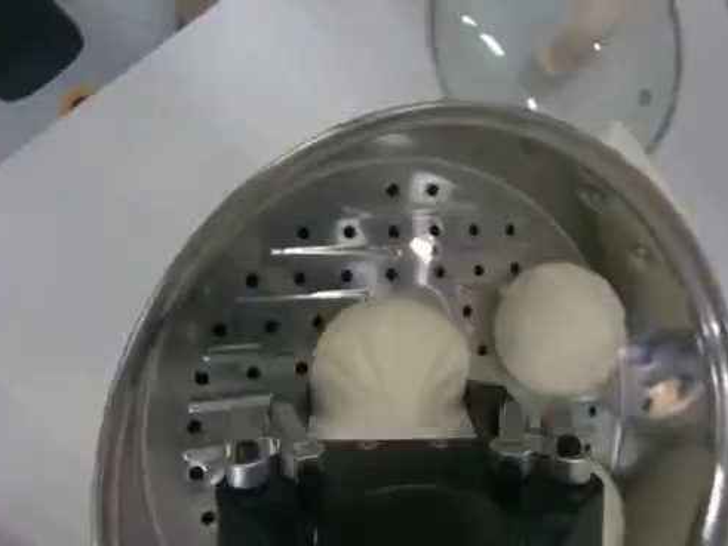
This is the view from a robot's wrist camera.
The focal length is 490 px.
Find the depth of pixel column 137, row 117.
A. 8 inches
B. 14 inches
B

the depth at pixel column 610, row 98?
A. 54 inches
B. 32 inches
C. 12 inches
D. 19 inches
D

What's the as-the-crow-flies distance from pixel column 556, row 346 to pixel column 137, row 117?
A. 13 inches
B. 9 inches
A

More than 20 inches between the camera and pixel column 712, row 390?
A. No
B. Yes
A

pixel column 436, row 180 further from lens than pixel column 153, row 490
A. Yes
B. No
A

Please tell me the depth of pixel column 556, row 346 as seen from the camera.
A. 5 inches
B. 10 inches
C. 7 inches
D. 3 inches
B

